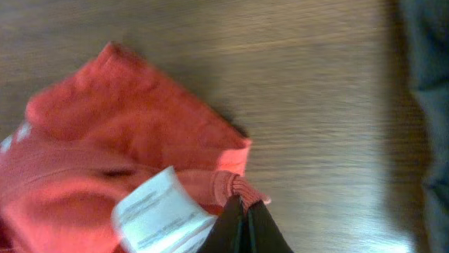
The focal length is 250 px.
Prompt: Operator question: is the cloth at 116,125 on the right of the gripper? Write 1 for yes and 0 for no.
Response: 0

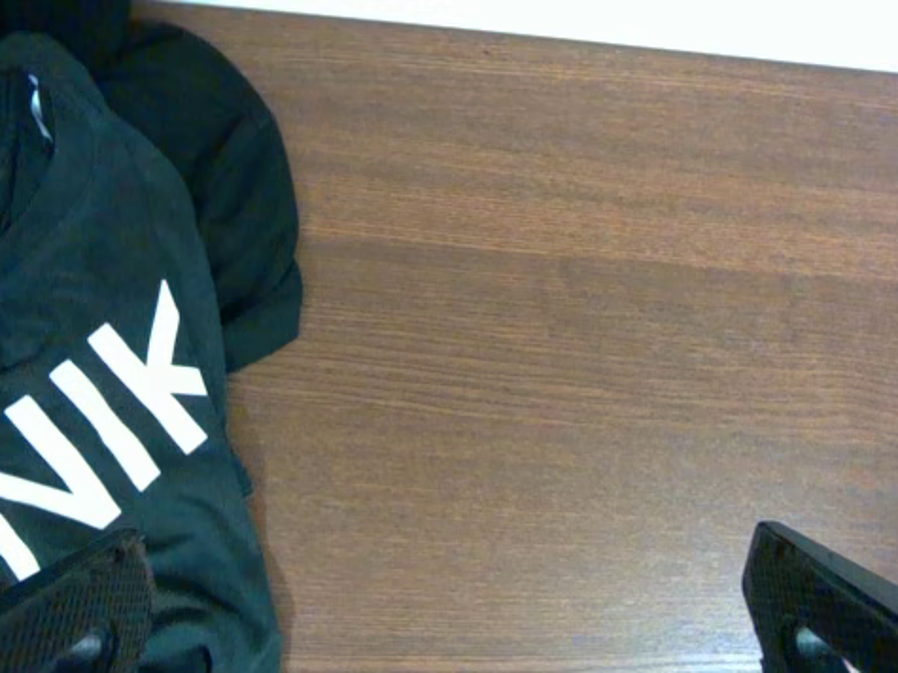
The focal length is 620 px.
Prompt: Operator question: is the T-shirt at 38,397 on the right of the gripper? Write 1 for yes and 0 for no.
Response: 0

